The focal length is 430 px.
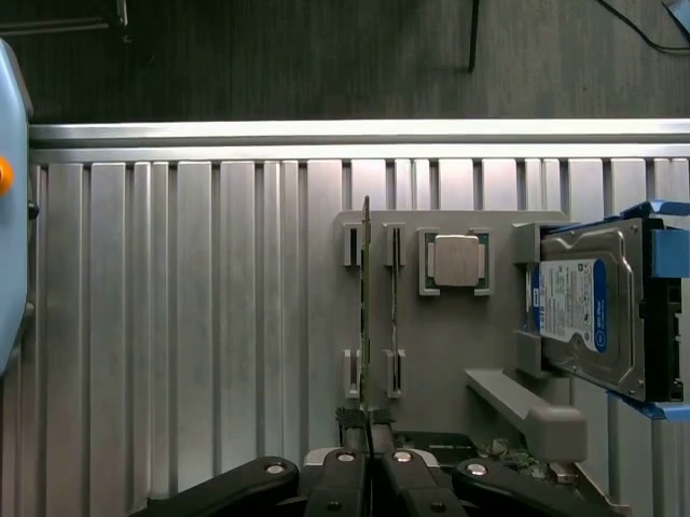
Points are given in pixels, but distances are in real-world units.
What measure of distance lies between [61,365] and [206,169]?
22.2 cm

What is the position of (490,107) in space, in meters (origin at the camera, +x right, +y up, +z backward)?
(0.434, 0.465, -1.256)

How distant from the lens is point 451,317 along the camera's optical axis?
37.5 cm

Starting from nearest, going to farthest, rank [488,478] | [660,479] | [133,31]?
1. [488,478]
2. [660,479]
3. [133,31]

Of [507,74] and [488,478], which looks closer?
[488,478]

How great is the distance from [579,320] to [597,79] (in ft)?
4.26

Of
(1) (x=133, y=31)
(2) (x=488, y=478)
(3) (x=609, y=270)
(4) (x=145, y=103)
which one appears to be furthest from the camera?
(4) (x=145, y=103)

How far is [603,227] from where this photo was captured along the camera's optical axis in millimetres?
263

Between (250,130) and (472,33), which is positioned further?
(472,33)

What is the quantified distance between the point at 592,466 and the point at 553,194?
0.817 ft

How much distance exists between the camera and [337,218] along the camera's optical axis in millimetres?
380

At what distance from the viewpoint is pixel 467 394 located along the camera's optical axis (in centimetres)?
37.4

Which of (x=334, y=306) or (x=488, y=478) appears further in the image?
(x=334, y=306)

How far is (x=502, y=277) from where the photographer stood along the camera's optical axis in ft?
1.24

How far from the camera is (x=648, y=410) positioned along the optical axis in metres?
0.23

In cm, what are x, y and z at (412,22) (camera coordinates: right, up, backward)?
(20.5, 72.6, -126.4)

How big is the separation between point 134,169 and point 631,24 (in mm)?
1532

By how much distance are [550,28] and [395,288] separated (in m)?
1.30

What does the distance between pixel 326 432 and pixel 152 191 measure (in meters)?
0.27

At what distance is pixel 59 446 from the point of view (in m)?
0.38

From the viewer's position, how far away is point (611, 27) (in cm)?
127.9

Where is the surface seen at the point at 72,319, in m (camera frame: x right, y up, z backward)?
(-0.248, -0.051, -0.384)

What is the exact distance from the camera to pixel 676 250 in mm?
225
